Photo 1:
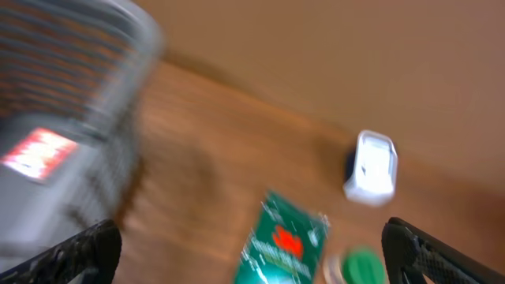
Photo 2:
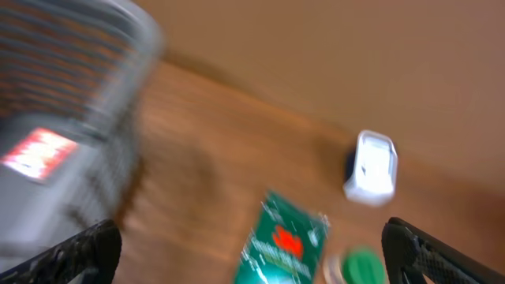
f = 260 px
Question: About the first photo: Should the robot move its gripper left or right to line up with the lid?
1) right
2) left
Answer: 1)

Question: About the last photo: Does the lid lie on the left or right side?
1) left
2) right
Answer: 2)

